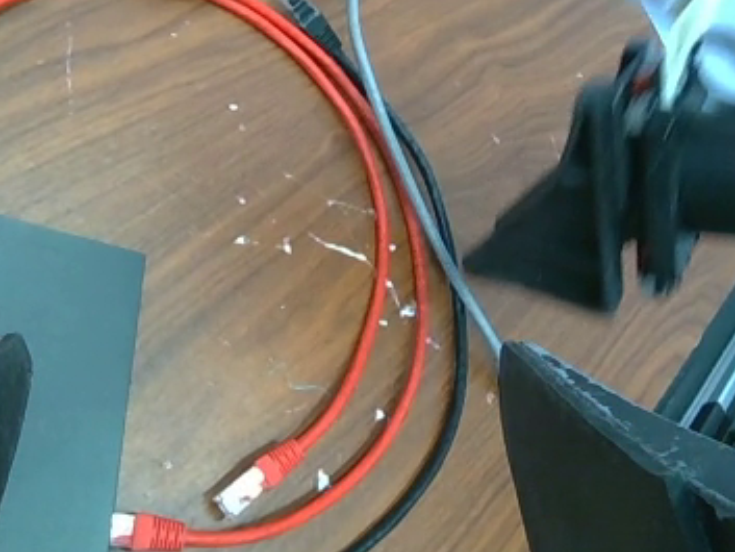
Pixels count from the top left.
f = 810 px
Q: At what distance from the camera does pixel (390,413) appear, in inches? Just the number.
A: 15.9
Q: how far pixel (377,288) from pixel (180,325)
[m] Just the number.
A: 0.112
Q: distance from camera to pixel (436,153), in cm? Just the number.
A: 47.5
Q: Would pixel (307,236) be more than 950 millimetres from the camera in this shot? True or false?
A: false
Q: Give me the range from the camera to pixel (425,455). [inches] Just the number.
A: 16.2
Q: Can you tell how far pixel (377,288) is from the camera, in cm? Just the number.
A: 41.4
